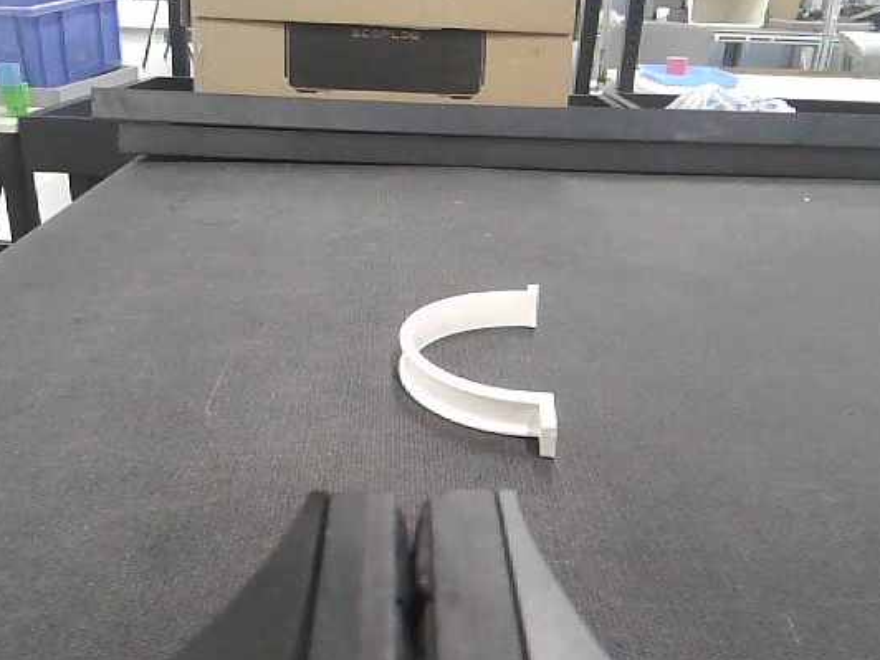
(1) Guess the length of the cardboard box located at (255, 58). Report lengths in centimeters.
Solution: 46.8 centimeters
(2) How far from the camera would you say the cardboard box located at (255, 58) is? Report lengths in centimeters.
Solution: 102.0 centimeters
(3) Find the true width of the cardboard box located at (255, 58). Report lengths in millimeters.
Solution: 85 millimeters
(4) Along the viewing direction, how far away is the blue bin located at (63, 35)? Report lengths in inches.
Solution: 62.3 inches
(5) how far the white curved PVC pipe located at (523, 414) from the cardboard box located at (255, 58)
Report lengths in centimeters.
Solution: 73.0 centimeters
